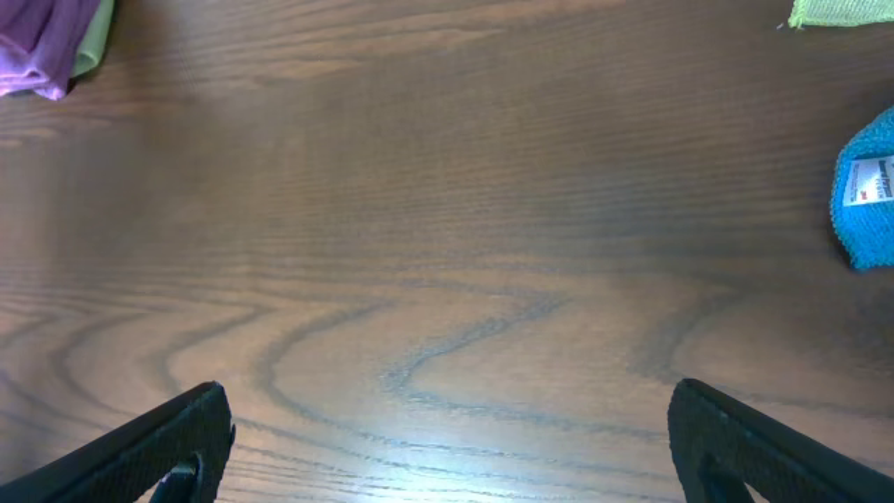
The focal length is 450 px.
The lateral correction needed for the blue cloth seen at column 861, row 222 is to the right.
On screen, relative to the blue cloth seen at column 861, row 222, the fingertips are lower.
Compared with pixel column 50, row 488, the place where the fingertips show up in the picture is higher.
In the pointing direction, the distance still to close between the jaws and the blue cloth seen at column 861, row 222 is 0.12 m.
